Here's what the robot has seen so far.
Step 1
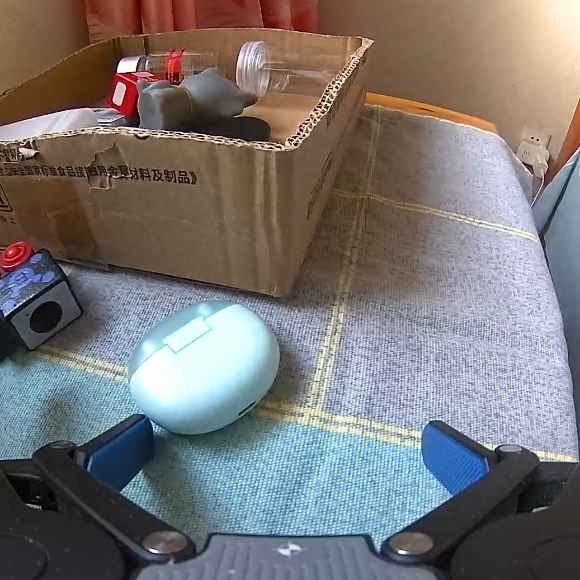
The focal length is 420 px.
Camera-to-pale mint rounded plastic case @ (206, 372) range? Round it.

Approximately 14cm.

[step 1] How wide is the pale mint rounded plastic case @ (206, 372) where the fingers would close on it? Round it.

Approximately 6cm.

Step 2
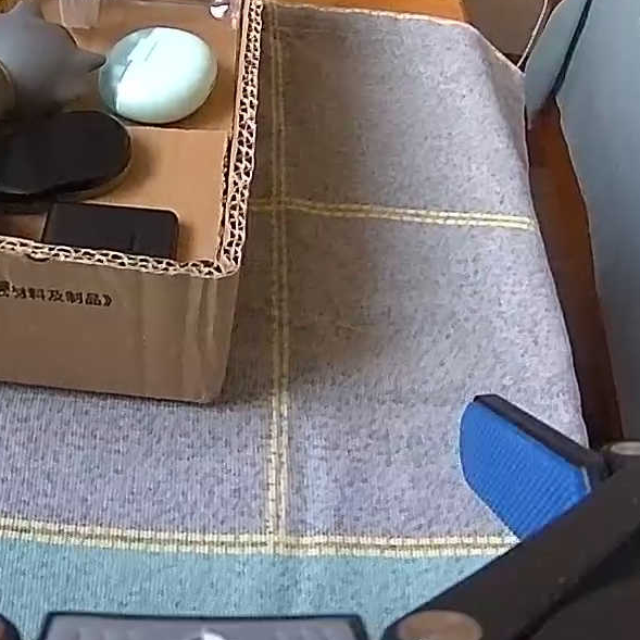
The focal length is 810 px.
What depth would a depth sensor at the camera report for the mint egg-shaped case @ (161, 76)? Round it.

Approximately 35cm.

